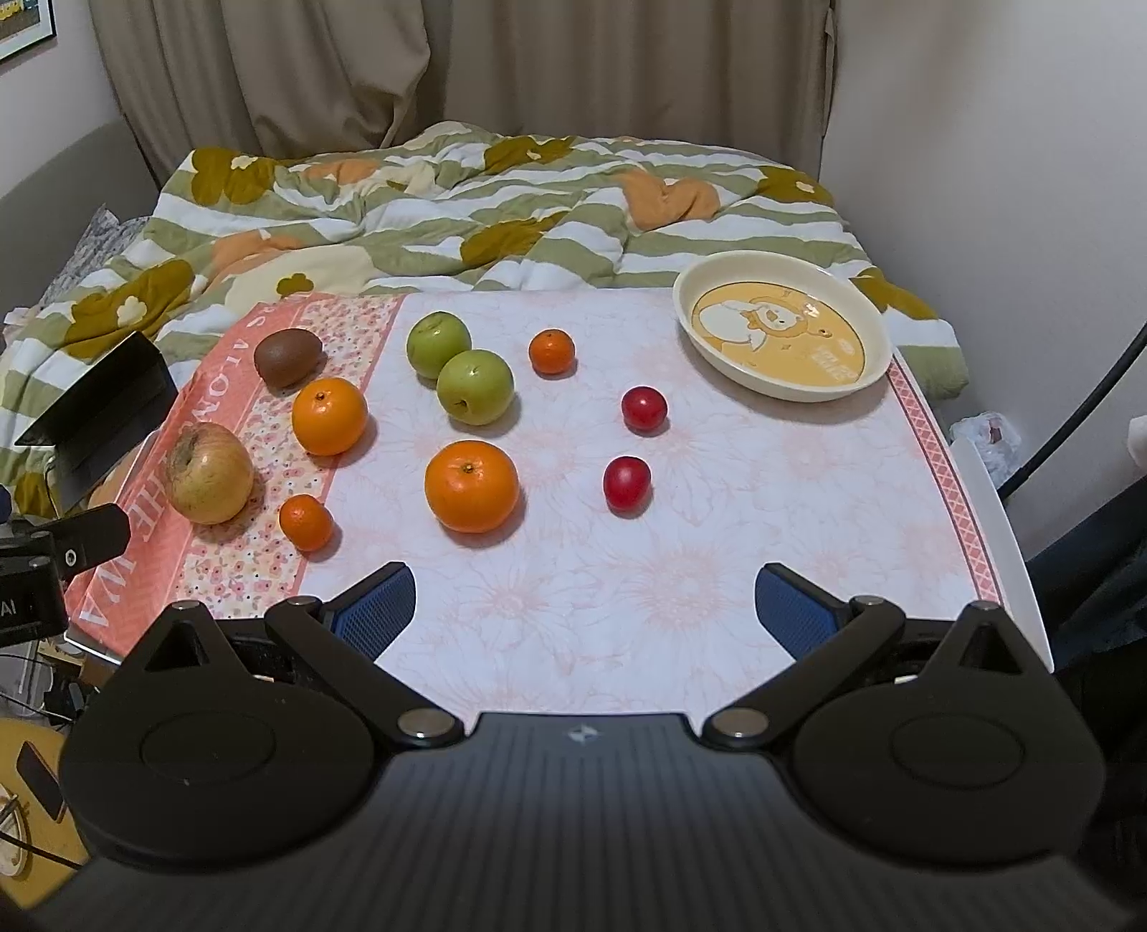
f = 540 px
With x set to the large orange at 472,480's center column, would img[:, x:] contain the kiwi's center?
no
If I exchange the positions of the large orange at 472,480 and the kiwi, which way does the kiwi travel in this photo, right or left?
right
